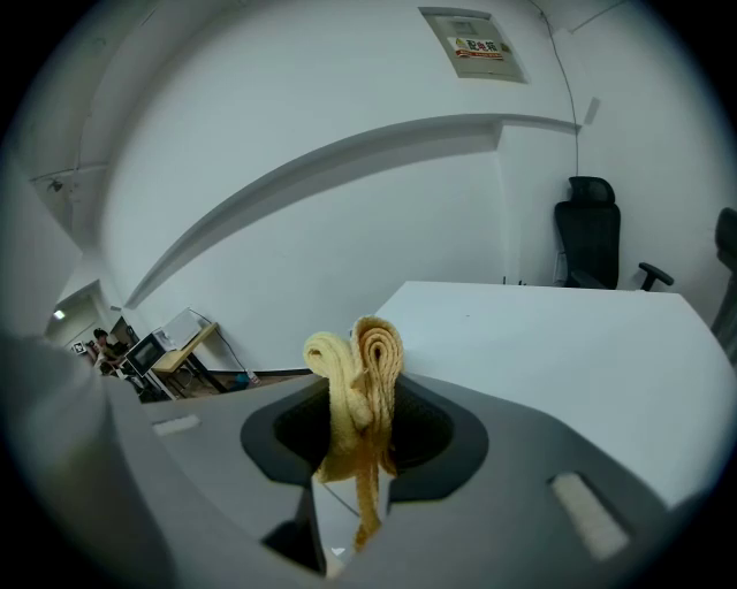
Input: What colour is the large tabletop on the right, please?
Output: White
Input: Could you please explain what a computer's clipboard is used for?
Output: It temporarily holds copied or cut data so that it can be pasted elsewhere.
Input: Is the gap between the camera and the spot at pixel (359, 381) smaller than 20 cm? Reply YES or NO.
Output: YES
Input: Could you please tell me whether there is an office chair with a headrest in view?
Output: Yes, there is.
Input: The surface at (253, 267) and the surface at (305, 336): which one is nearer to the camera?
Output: the surface at (253, 267)
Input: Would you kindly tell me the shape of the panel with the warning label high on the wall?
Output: Rectangular
